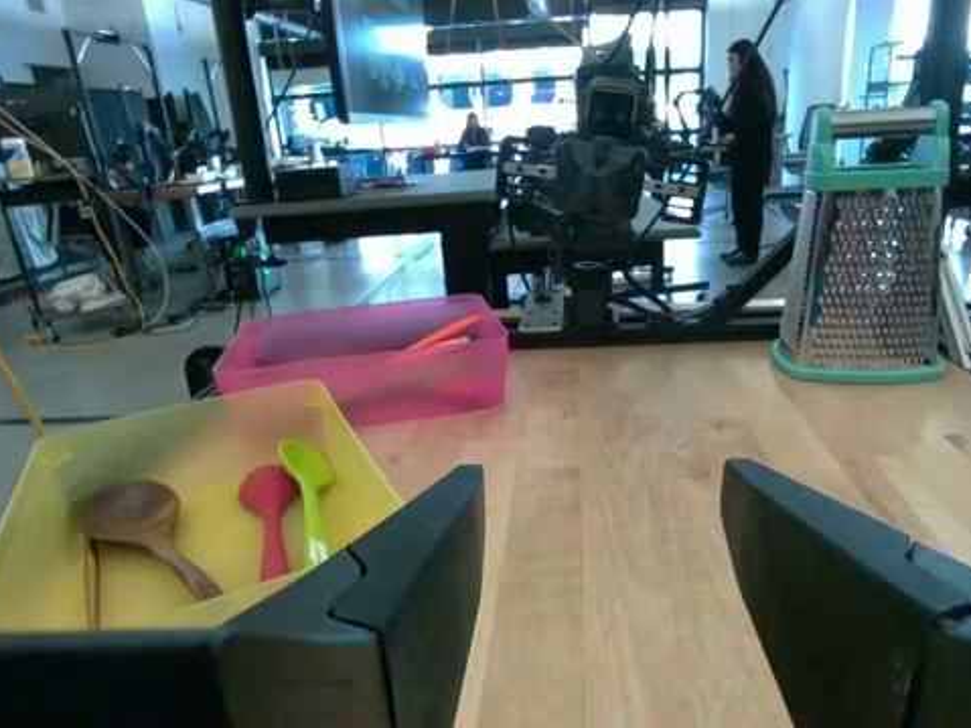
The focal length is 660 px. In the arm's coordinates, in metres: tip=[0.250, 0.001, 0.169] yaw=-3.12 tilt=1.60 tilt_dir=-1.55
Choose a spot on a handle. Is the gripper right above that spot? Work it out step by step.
Handle: at (187, 564)
Going straight down, the gripper lands: below the image
Error right in the image ≈ -0.225 m
Error up in the image ≈ 0.229 m
Image right, in the arm's axes = (cos(yaw), sin(yaw)) = (cos(-3.12), sin(-3.12)) = (-1.000, -0.022)
Image up, in the arm's axes = (-sin(yaw), cos(yaw)) = (0.022, -1.000)
Move = error right × image right + error up × image up = -0.225 × (-1.000, -0.022) + 0.229 × (0.022, -1.000) = (0.230, -0.224) m
Goal = tip + move = (0.250, 0.001) + (0.230, -0.224) = (0.480, -0.223) m
Distance to move = √(0.230² + (-0.224)²) = 0.321 m
Lined up (within 0.02 m)? 0.321 ≥ 0.02, so no
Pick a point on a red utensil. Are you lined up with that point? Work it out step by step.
Red utensil: at (268, 491)
Going straight down, the gripper lands: below the image
Error right in the image ≈ -0.213 m
Error up in the image ≈ 0.321 m
Image right, in the arm's axes = (cos(yaw), sin(yaw)) = (cos(-3.12), sin(-3.12)) = (-1.000, -0.022)
Image up, in the arm's axes = (-sin(yaw), cos(yaw)) = (0.022, -1.000)
Move = error right × image right + error up × image up = -0.213 × (-1.000, -0.022) + 0.321 × (0.022, -1.000) = (0.220, -0.316) m
Goal = tip + move = (0.250, 0.001) + (0.220, -0.316) = (0.470, -0.315) m
Distance to move = √(0.220² + (-0.316)²) = 0.385 m
Lined up (within 0.02 m)? 0.385 ≥ 0.02, so no
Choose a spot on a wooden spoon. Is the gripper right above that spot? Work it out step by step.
Wooden spoon: at (128, 514)
Going straight down, the gripper lands: below the image
Error right in the image ≈ -0.288 m
Error up in the image ≈ 0.278 m
Image right, in the arm's axes = (cos(yaw), sin(yaw)) = (cos(-3.12), sin(-3.12)) = (-1.000, -0.022)
Image up, in the arm's axes = (-sin(yaw), cos(yaw)) = (0.022, -1.000)
Move = error right × image right + error up × image up = -0.288 × (-1.000, -0.022) + 0.278 × (0.022, -1.000) = (0.294, -0.272) m
Goal = tip + move = (0.250, 0.001) + (0.294, -0.272) = (0.544, -0.271) m
Distance to move = √(0.294² + (-0.272)²) = 0.401 m
Lined up (within 0.02 m)? 0.401 ≥ 0.02, so no
